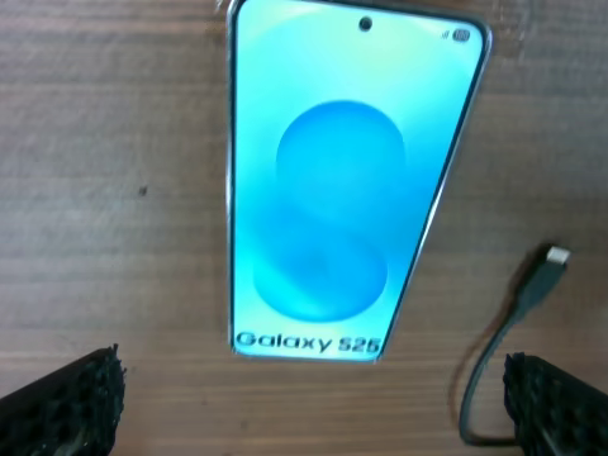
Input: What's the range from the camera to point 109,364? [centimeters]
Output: 9.2 cm
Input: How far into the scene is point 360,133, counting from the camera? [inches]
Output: 4.9 in
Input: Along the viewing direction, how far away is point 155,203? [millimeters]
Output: 147 mm
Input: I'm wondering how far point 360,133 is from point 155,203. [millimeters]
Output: 76 mm
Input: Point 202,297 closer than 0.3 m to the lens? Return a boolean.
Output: true
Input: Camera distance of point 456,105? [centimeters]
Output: 11.9 cm
